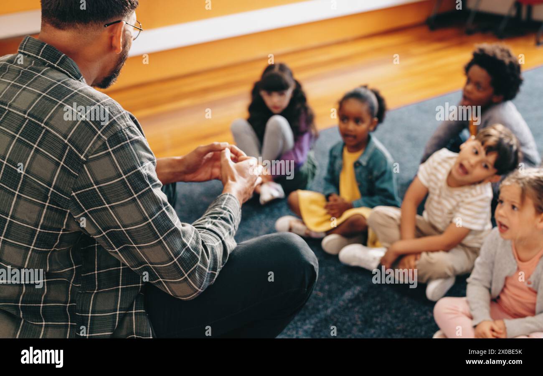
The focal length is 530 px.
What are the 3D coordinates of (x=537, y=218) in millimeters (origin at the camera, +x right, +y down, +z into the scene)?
(625, 72, 1238)

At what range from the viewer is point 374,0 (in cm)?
417

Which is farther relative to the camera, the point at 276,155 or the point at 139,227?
the point at 276,155

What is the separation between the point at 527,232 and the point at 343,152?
2.69ft

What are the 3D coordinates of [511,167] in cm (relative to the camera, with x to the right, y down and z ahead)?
(71, -6, 155)

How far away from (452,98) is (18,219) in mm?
2722

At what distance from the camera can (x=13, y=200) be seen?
2.80ft

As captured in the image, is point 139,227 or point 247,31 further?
point 247,31

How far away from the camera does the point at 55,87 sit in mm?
872

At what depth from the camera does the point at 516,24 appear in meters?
4.37

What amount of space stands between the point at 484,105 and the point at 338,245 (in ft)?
2.69

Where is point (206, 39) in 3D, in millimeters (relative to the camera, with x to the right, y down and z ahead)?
(-430, -989, 3510)

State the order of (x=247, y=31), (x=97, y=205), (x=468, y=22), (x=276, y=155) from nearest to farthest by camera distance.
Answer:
(x=97, y=205), (x=276, y=155), (x=247, y=31), (x=468, y=22)

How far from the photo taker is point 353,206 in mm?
1903

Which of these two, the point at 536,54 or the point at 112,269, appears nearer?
the point at 112,269

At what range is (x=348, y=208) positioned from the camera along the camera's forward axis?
1.90 meters

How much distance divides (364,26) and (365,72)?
97 cm

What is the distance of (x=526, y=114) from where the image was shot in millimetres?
2809

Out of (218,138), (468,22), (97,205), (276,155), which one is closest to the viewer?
(97,205)

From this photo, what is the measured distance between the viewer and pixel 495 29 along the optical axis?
171 inches

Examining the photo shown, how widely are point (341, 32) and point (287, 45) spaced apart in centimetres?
54

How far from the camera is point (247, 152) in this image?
7.41 feet

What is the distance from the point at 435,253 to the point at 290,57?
2661 millimetres
